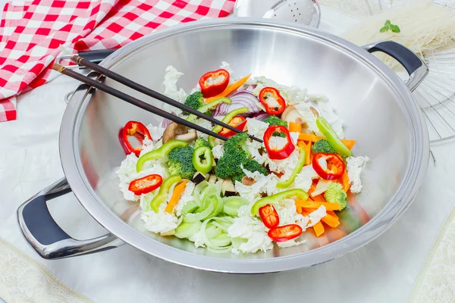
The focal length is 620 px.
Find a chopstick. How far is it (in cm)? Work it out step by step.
Pixel: (152, 92)
Endpoints: (71, 57), (262, 141)
Apparent size = √((262 - 71)² + (141 - 57)²) = 209 px
Actual size ≈ 19.8 cm
Distance from the camera = focal length · actual size / apparent size = 620 · 19.8 / 209 = 58.7 cm
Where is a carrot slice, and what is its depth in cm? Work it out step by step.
Pixel: (318, 138)
Endpoints: (299, 135), (355, 143)
Apparent size = √((355 - 299)² + (143 - 135)²) = 57 px
Actual size ≈ 5.7 cm
Distance from the camera = focal length · actual size / apparent size = 620 · 5.7 / 57 = 62.0 cm
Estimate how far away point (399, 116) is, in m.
0.600
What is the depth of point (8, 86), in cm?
74.3
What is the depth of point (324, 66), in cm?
68.2
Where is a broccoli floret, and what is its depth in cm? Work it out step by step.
Pixel: (236, 160)
Endpoints: (233, 180), (242, 133)
Apparent size = √((242 - 233)² + (180 - 133)²) = 48 px
Actual size ≈ 4.5 cm
Distance from the camera = focal length · actual size / apparent size = 620 · 4.5 / 48 = 58.1 cm
